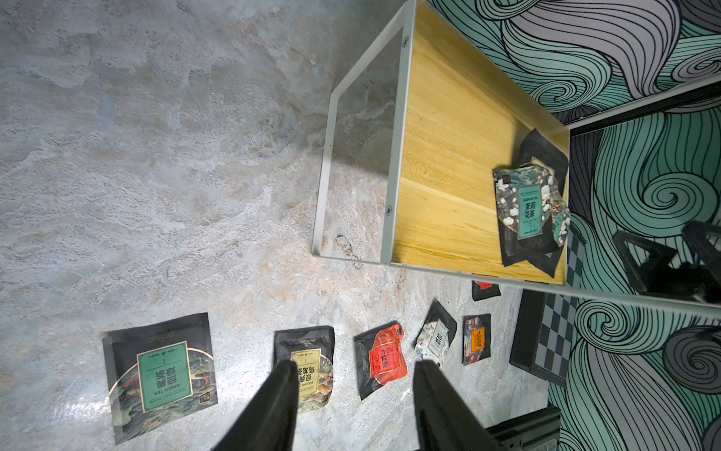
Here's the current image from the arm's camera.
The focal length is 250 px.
Measured from the camera, the closer of the surface at (351, 243) and the surface at (414, 65) is the surface at (414, 65).
Of the surface at (142, 290) and the surface at (326, 44), the camera is farther from the surface at (326, 44).
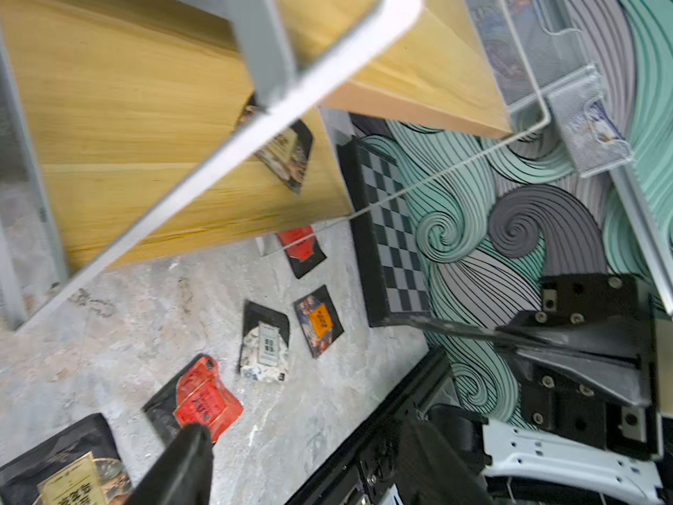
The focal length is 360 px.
Measured from the camera, the closer of the surface at (128, 96) and the surface at (378, 381) is the surface at (128, 96).
Of the surface at (458, 383) and the surface at (239, 466), the camera is farther from the surface at (458, 383).
